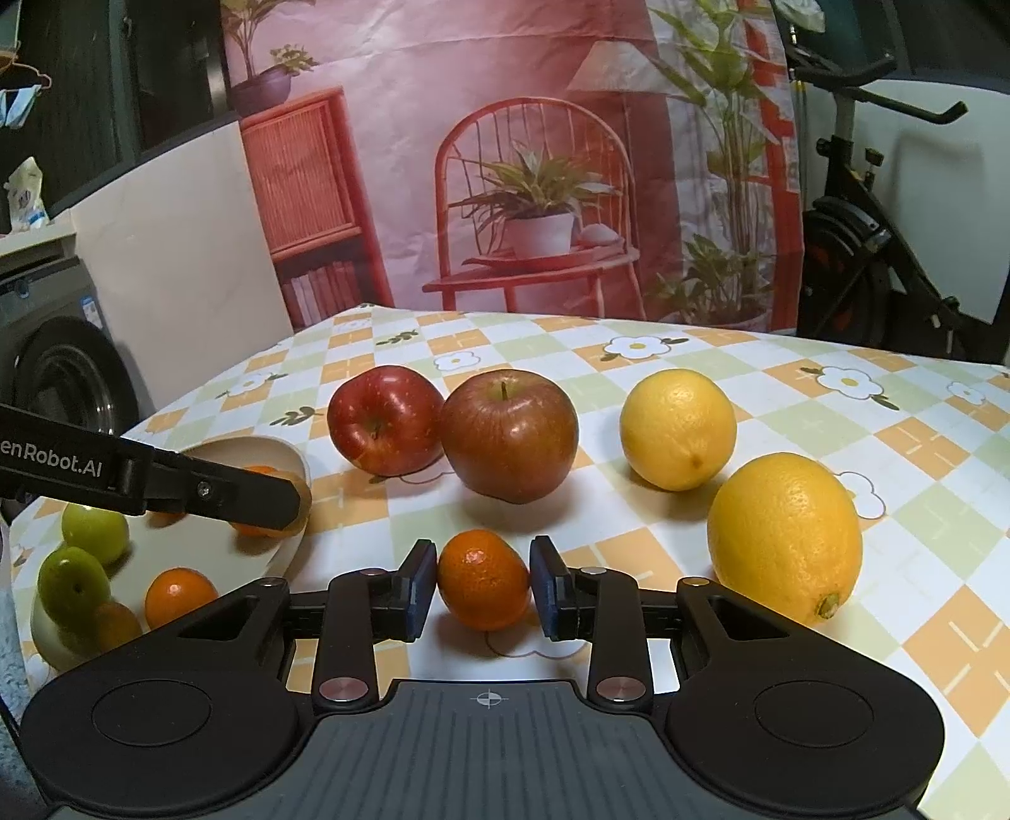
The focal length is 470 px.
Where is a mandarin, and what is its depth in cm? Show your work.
Location: (483, 579)
Opposite edges: (445, 603), (521, 558)
Size in the image = sqrt((521 - 445)^2 + (603 - 558)^2) = 88 px
True size: about 2.8 cm
Distance = focal length * true size / size in the image = 470 * 2.8 / 88 = 15.0 cm
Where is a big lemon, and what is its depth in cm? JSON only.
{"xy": [784, 538], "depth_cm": 11.8}
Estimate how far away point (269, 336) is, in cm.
114.7
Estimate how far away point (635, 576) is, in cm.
17.7
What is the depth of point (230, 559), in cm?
21.7
